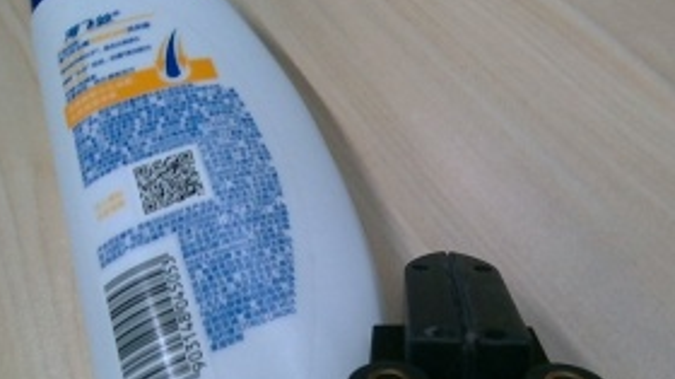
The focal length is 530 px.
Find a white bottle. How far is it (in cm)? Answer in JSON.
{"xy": [227, 273], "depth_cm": 10.7}
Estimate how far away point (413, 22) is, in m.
0.165
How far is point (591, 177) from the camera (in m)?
0.135
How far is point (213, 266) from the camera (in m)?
0.108
